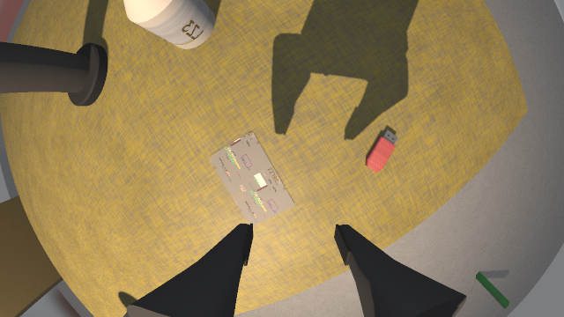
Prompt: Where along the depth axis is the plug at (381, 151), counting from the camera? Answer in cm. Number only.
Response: 18.5

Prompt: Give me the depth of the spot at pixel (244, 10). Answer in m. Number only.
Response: 0.175

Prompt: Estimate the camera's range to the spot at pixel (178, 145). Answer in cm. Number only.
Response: 20.4

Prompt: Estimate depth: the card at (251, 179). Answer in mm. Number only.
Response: 206

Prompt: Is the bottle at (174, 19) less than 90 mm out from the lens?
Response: No.

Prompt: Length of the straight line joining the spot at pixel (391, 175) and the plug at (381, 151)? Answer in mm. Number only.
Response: 35

